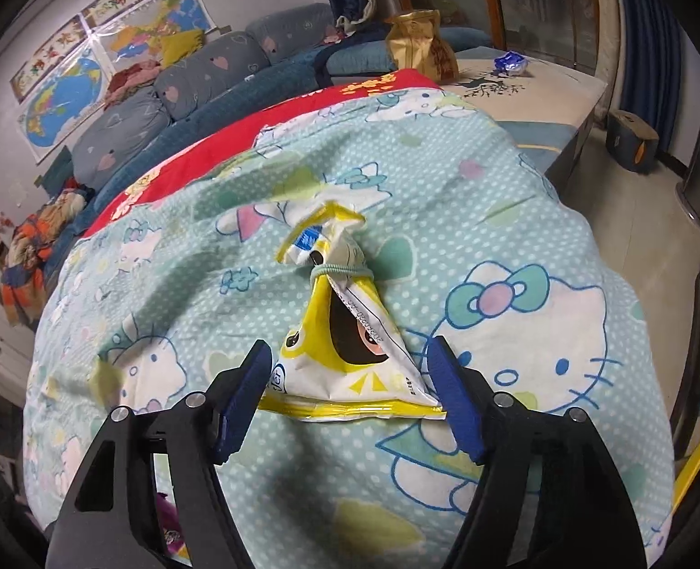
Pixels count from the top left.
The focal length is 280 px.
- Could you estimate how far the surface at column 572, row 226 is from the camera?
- 12.0 cm
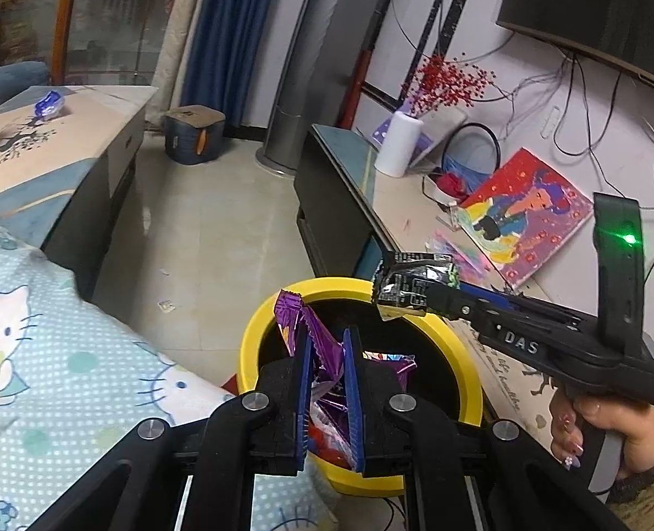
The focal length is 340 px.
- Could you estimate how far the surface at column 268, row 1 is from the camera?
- 141.0 cm
